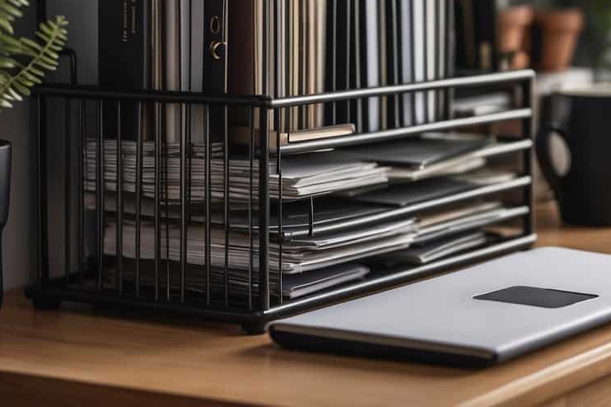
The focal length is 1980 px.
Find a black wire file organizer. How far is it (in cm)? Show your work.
Location: (221, 208)
Endpoints: (38, 212), (529, 169)
Apparent size = sqrt((529 - 38)^2 + (212 - 169)^2) = 493 px
Physical size: about 31.4 cm
Depth = focal length * physical size / apparent size = 1980 * 31.4 / 493 = 126.1 cm
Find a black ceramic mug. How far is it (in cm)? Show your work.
Location: (596, 151)
Endpoints: (595, 85), (597, 225)
Apparent size = sqrt((597 - 595)^2 + (225 - 85)^2) = 140 px
Physical size: about 10.9 cm
Depth = focal length * physical size / apparent size = 1980 * 10.9 / 140 = 154.2 cm
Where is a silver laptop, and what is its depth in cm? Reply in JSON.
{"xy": [490, 306], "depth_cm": 118.9}
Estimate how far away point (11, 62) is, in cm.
119.4
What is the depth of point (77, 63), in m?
1.304
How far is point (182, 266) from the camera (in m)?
1.234
